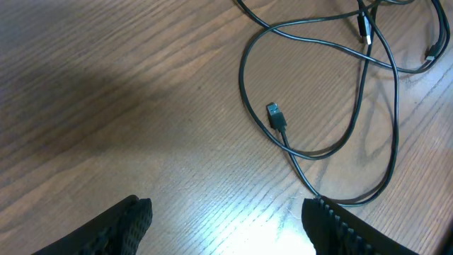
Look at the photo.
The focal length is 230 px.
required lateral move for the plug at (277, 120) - right
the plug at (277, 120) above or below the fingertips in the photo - above
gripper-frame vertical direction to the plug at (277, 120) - down
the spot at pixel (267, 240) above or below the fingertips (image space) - below
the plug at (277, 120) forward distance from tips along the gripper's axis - 172 mm
